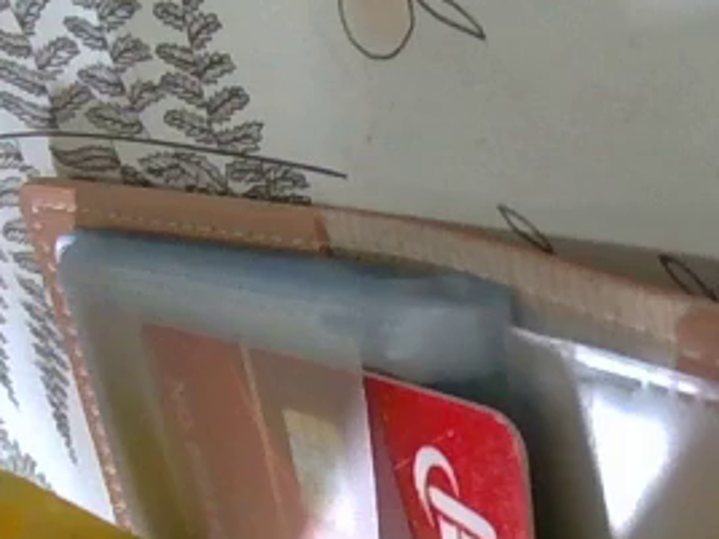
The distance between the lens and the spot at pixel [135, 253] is 5 inches.
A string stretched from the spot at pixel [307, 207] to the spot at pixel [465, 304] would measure 1 inch.
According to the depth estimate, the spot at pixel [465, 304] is 3 inches from the camera.
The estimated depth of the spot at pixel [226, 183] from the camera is 4 inches.
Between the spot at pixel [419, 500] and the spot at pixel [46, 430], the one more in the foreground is the spot at pixel [419, 500].
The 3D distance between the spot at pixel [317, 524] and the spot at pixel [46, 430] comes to 4 inches.
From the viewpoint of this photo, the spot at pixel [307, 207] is 4 inches away.
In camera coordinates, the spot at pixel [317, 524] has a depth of 4 inches.
